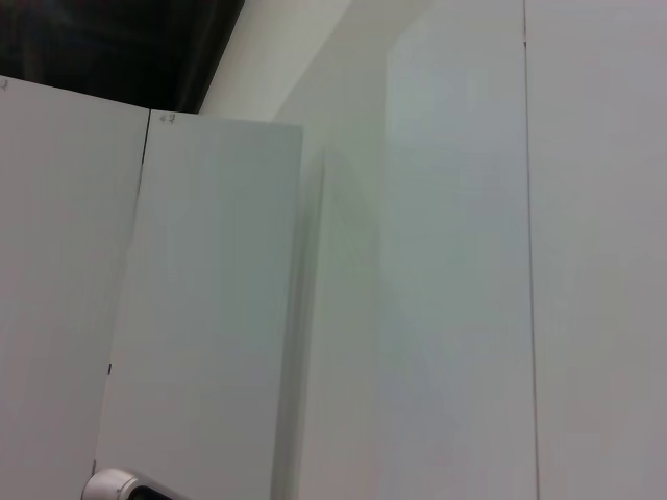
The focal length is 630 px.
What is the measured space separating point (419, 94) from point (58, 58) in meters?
2.68

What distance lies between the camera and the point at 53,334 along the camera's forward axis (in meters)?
1.25

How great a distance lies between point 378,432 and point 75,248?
76.1 cm

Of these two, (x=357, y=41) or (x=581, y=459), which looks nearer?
(x=581, y=459)

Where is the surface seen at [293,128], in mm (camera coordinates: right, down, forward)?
(-103, -269, 1378)

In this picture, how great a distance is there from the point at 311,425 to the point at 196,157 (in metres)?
0.61

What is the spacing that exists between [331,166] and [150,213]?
0.40 metres

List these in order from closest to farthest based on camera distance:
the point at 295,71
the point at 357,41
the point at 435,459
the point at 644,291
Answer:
the point at 644,291 → the point at 435,459 → the point at 357,41 → the point at 295,71

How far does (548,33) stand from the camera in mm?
661

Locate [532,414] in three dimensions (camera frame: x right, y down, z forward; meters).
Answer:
(0.183, 0.155, 0.608)

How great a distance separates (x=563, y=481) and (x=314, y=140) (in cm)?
91.2

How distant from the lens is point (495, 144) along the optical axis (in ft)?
2.37

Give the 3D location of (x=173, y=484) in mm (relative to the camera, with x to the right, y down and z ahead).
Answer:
(-322, 450, 1226)

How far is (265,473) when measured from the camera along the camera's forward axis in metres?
1.25

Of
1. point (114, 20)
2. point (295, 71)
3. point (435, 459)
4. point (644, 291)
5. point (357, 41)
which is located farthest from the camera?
point (114, 20)

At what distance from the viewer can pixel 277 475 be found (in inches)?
48.46

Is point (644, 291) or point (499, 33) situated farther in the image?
point (499, 33)

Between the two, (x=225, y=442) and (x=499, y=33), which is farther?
(x=225, y=442)

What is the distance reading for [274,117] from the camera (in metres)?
1.62

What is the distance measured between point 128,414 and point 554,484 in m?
0.91

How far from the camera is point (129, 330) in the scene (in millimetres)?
1269

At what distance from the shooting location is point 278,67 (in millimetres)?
1665

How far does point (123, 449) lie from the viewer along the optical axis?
1.23 m
